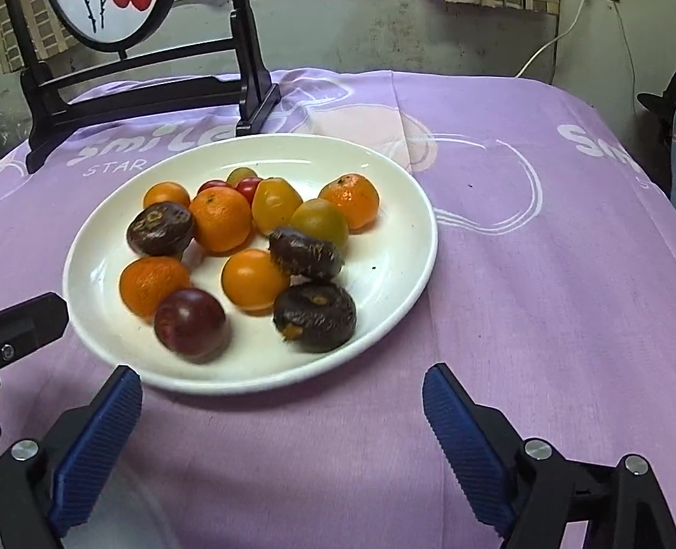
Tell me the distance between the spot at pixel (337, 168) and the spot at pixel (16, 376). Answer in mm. around 297 mm
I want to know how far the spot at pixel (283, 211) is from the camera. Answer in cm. around 25.8 cm
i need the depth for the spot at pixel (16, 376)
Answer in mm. around 194 mm
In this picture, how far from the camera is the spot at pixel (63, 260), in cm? around 27.6 cm
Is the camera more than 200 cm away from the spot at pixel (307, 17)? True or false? false
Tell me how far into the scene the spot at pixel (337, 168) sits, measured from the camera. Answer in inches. around 12.6 in
